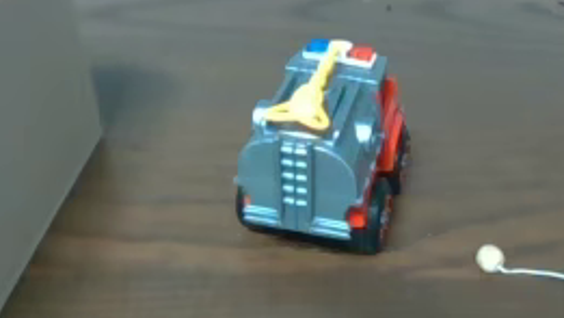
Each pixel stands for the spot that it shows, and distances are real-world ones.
the point at (305, 208) / the point at (446, 165) distance ... 0.105 metres
the point at (446, 165) camera distance ... 0.352 metres
the point at (305, 208) camera range ... 0.280 metres
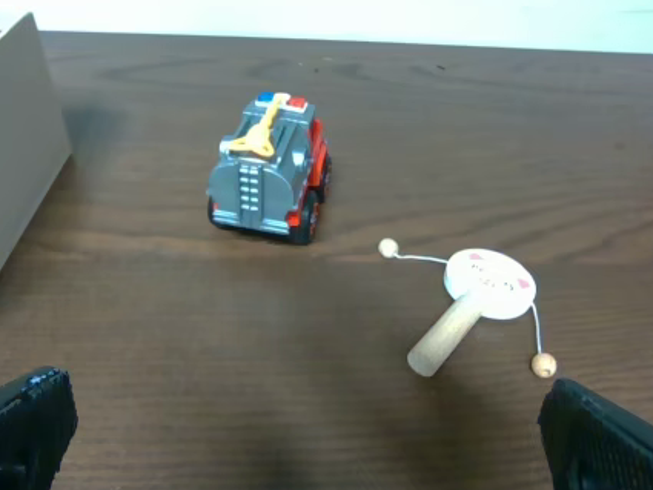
the point at (116, 108) / the point at (366, 283) distance ... 0.273 metres
the point at (366, 283) camera distance ... 0.286 metres
the point at (17, 446) camera range ... 0.079 metres
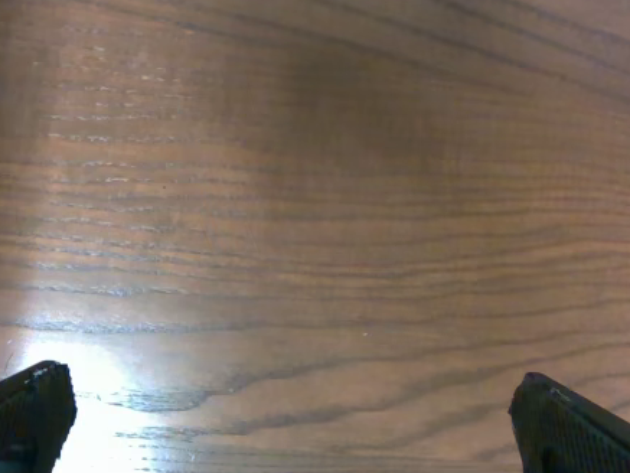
the point at (9, 292) / the point at (547, 351) distance ... 0.271 metres
the point at (385, 137) camera distance ... 0.235 metres
the point at (36, 457) camera range ... 0.083 metres
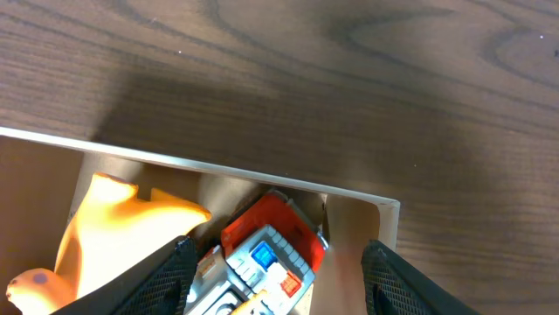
the point at (254, 298) / the point at (226, 200) distance ... 0.087 metres
the point at (527, 214) camera distance ... 0.237 metres
the point at (416, 186) camera range ... 0.229 metres
